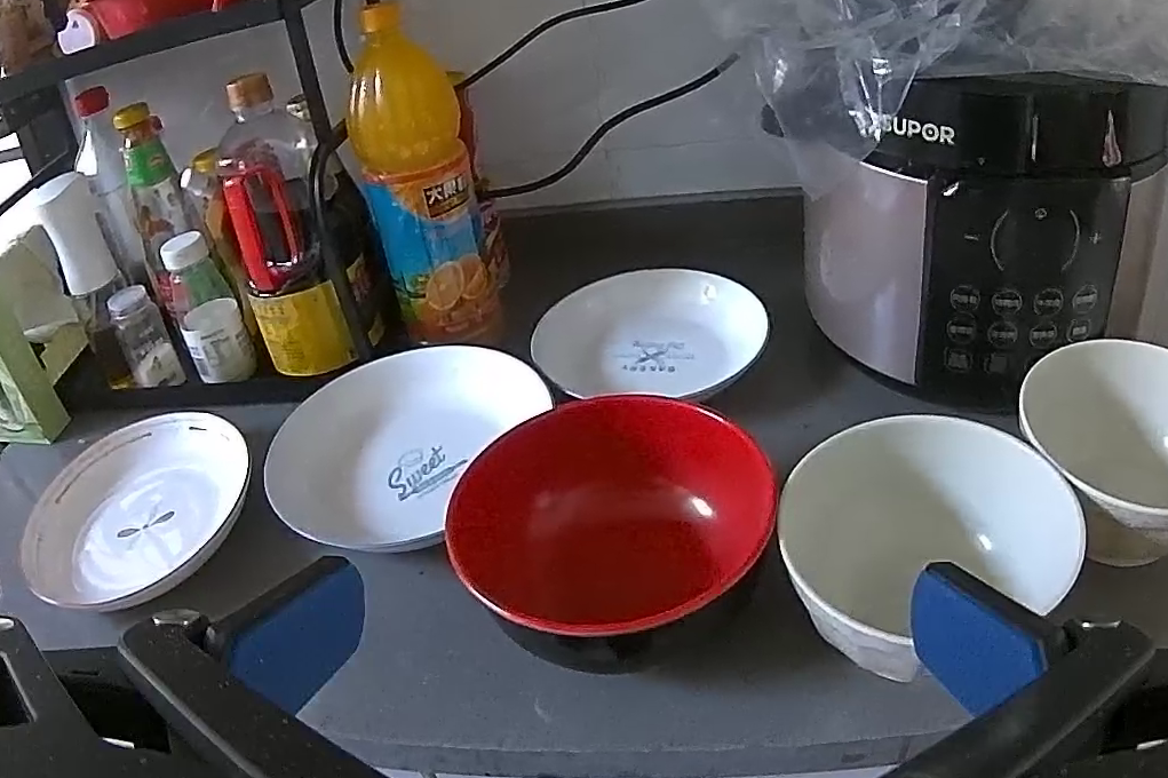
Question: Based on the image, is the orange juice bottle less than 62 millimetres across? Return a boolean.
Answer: False

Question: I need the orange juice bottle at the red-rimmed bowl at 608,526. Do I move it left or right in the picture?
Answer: right

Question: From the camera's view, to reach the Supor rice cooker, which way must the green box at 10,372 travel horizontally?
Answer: right

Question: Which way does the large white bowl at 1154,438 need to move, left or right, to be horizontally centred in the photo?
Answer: left

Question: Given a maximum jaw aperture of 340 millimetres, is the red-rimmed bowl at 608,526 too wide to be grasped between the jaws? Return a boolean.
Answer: False

